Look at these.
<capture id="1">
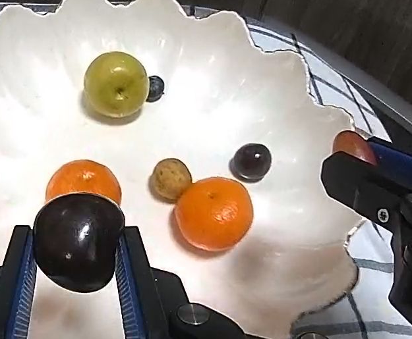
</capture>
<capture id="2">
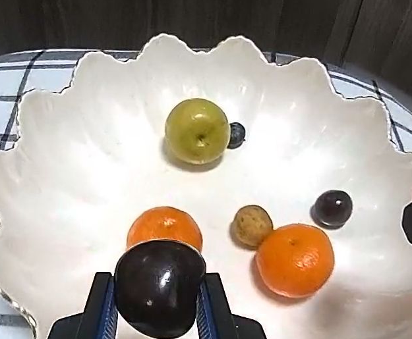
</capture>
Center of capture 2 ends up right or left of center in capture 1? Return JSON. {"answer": "left"}
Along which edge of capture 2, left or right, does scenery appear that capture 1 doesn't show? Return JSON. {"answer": "left"}
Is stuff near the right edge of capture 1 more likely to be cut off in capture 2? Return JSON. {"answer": "yes"}
